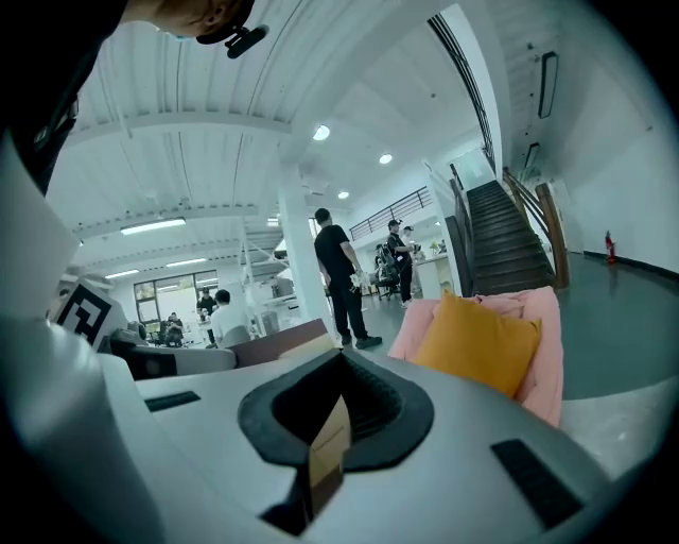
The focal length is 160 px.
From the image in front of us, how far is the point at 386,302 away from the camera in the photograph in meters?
3.943

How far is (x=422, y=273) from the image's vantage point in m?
2.415

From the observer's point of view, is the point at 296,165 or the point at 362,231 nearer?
the point at 296,165

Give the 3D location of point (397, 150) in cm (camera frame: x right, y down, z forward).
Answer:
(215.4, -466.7, 507.4)

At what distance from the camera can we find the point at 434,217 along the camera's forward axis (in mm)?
5754

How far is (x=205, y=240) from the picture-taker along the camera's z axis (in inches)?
150.72

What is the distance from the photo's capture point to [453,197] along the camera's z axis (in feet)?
9.967

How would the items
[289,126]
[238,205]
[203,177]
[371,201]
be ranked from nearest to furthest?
1. [289,126]
2. [203,177]
3. [238,205]
4. [371,201]

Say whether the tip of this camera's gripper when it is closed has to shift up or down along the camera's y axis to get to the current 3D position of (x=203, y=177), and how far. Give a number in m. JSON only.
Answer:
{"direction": "up", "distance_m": 1.475}

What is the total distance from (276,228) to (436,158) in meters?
7.430

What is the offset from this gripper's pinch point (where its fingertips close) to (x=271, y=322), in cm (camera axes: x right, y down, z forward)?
(-83.9, 54.7, 172.2)

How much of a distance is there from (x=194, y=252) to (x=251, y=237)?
3653 mm

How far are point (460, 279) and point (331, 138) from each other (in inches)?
197.61

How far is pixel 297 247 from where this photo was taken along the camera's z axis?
5.403ft

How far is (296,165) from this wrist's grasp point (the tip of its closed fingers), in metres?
2.285

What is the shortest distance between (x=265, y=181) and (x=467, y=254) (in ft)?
11.693

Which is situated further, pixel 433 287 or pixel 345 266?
pixel 433 287

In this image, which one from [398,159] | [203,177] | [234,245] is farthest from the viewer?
[398,159]

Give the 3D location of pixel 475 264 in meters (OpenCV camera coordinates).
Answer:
(2.490, -0.169, 2.459)

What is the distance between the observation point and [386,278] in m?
3.902

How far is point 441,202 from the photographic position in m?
2.291

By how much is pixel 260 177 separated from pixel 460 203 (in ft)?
14.391

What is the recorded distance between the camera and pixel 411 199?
20.184ft

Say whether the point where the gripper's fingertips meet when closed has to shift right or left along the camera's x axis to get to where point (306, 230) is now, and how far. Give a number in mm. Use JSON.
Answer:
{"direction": "left", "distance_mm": 376}

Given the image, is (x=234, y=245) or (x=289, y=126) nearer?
(x=289, y=126)

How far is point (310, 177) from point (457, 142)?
605.2 cm

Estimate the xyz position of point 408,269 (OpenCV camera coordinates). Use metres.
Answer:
(1.254, -0.070, 2.822)
